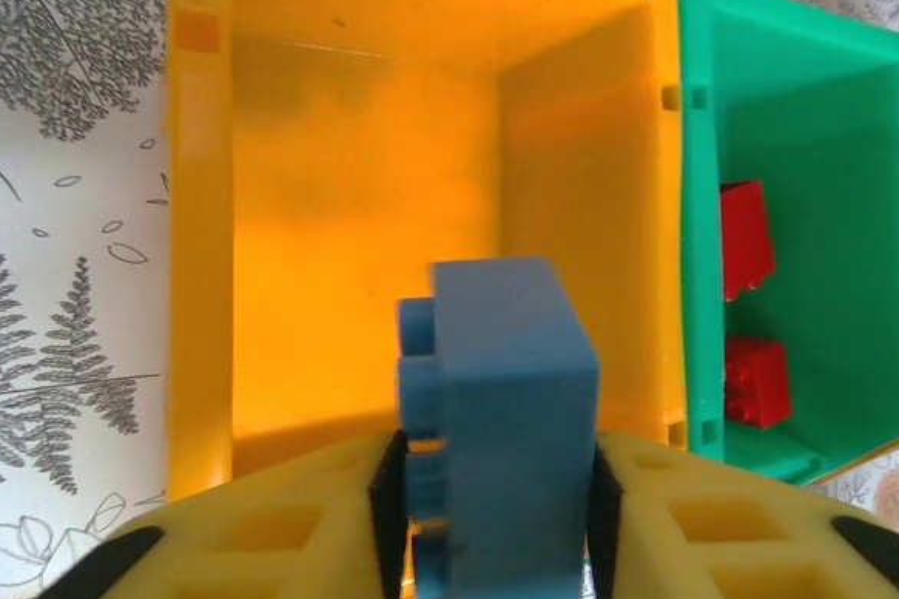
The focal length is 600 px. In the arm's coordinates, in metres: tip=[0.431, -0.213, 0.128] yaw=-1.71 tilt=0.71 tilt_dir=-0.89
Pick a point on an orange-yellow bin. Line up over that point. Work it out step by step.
Orange-yellow bin: at (202, 253)
Going straight down, the gripper lands at: (496, 458)
Gap right in the picture ≈ -0.040 m
Gap up in the picture ≈ 0.033 m
Picture right, in the arm's axes = (cos(yaw), sin(yaw)) = (cos(-1.71), sin(-1.71)) = (-0.139, -0.990)
Picture up, in the arm's axes = (-sin(yaw), cos(yaw)) = (0.990, -0.139)
Move = gap right · picture right + gap up · picture up = -0.040 · (-0.139, -0.990) + 0.033 · (0.990, -0.139) = (0.038, 0.035) m
New position = tip + move = (0.431, -0.213) + (0.038, 0.035) = (0.469, -0.178) m
Length of the move = √(0.038² + 0.035²) = 0.052 m
Already lined up (within 0.02 m)? 0.052 ≥ 0.02, so no
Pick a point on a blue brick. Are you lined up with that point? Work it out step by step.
Blue brick: at (503, 423)
Going straight down, the gripper lands at: (496, 458)
Gap right in the picture ≈ -0.009 m
Gap up in the picture ≈ 0.010 m
Picture right, in the arm's axes = (cos(yaw), sin(yaw)) = (cos(-1.71), sin(-1.71)) = (-0.139, -0.990)
Picture up, in the arm's axes = (-sin(yaw), cos(yaw)) = (0.990, -0.139)
Move = gap right · picture right + gap up · picture up = -0.009 · (-0.139, -0.990) + 0.010 · (0.990, -0.139) = (0.011, 0.008) m
New position = tip + move = (0.431, -0.213) + (0.011, 0.008) = (0.442, -0.205) m
Length of the move = √(0.011² + 0.008²) = 0.014 m
Lined up (within 0.02 m)? 0.014 < 0.02, so yes
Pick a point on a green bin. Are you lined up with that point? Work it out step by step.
Green bin: at (703, 53)
Going straight down, the gripper lands at: (496, 458)
Gap right in the picture ≈ 0.082 m
Gap up in the picture ≈ 0.085 m
Picture right, in the arm's axes = (cos(yaw), sin(yaw)) = (cos(-1.71), sin(-1.71)) = (-0.139, -0.990)
Picture up, in the arm's axes = (-sin(yaw), cos(yaw)) = (0.990, -0.139)
Move = gap right · picture right + gap up · picture up = 0.082 · (-0.139, -0.990) + 0.085 · (0.990, -0.139) = (0.073, -0.093) m
New position = tip + move = (0.431, -0.213) + (0.073, -0.093) = (0.504, -0.306) m
Length of the move = √(0.073² + (-0.093)²) = 0.118 m
Lined up (within 0.02 m)? 0.118 ≥ 0.02, so no
